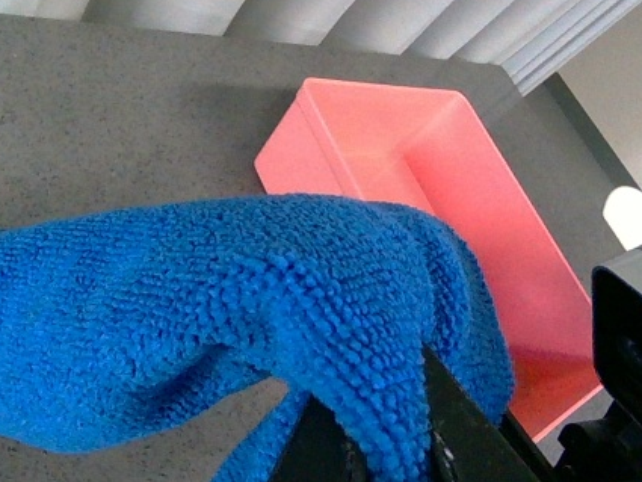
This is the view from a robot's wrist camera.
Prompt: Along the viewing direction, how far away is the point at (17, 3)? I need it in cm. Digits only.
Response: 47.4

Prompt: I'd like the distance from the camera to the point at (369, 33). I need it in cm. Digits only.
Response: 79.5

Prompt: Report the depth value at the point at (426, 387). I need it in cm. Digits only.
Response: 8.1

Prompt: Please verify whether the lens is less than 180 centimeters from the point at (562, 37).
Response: Yes

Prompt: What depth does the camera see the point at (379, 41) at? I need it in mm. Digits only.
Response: 811

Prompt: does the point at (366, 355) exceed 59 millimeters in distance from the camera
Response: Yes

